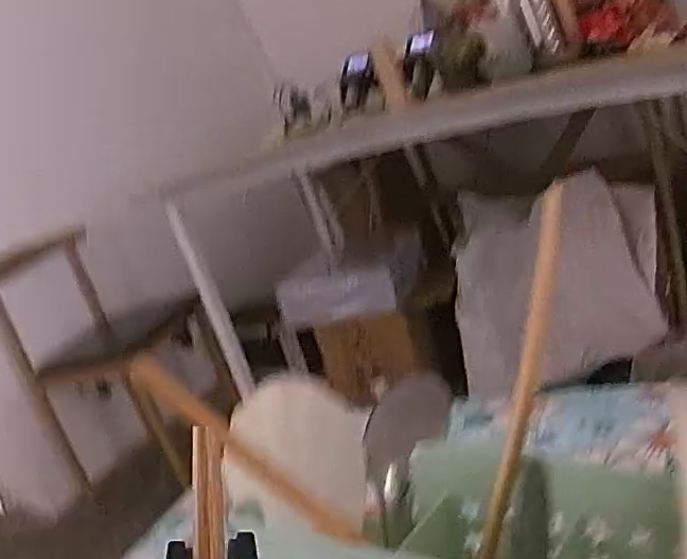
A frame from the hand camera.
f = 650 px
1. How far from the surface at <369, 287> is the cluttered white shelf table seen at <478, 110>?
55 centimetres
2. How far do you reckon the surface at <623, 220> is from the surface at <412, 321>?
59 centimetres
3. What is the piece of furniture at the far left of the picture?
A wooden chair
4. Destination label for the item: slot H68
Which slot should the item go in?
The item should go in slot H68.
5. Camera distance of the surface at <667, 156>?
160 centimetres
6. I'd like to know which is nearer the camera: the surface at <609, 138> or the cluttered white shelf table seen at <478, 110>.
the cluttered white shelf table seen at <478, 110>
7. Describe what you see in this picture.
A tilted, blurry indoor view shows a pale green container with utensil-like items in front, with a long cluttered table, boxes, a pale bag and a wooden chair behind.
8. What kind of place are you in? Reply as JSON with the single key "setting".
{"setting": "indoor room"}
